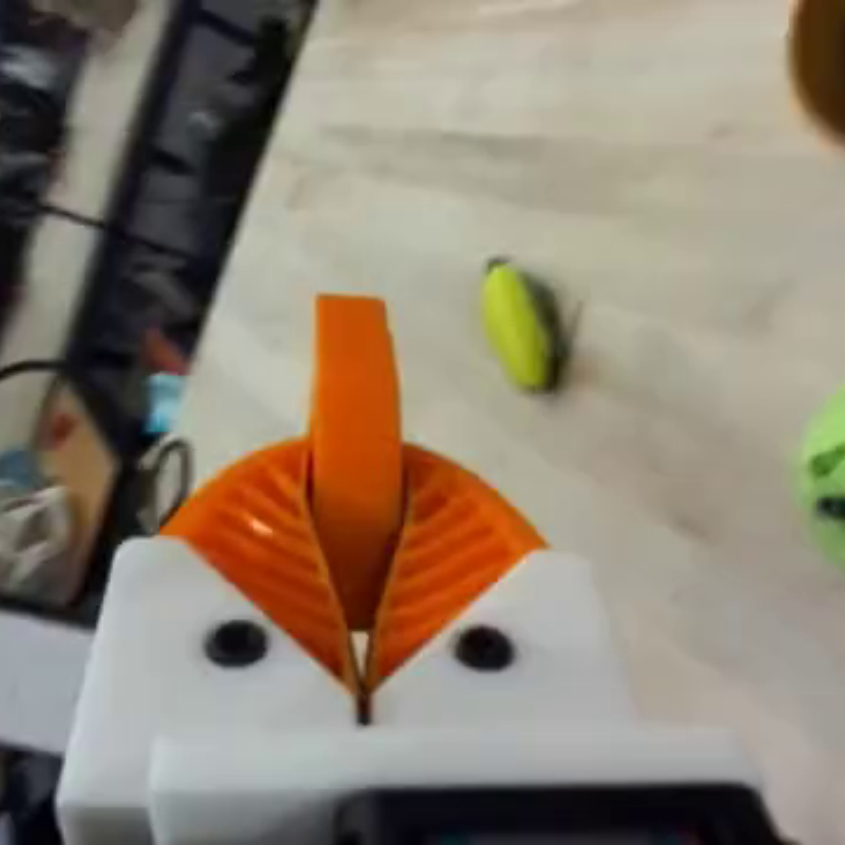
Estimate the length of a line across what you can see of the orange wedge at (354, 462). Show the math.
Physical span ≈ 1.9 cm
Opposite edges: (311, 462), (402, 462)
Apparent span = 402 - 311 = 91 px
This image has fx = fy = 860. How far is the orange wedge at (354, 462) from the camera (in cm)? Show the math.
Depth = focal length × physical span / apparent span = 860 × 1.9 / 91 = 18.0 cm
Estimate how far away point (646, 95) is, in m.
0.492
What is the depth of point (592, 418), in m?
0.460
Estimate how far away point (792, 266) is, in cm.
38.4
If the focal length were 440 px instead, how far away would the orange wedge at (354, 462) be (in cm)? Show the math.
Depth = focal length × physical span / apparent span = 440 × 1.9 / 91 = 9.2 cm
